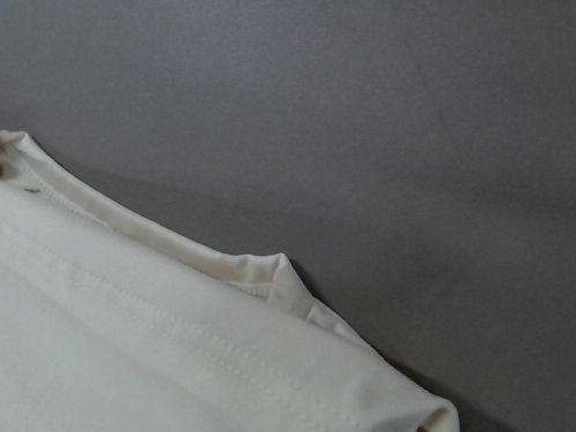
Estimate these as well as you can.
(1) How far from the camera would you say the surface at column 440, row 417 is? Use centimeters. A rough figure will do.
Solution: around 15 cm
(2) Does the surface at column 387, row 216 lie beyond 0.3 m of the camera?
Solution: nope
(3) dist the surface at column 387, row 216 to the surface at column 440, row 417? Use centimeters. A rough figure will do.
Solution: around 7 cm
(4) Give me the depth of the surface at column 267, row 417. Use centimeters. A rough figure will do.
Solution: around 16 cm
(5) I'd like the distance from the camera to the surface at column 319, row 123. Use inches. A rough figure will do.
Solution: around 8 in
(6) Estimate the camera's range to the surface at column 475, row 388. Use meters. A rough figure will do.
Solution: around 0.18 m
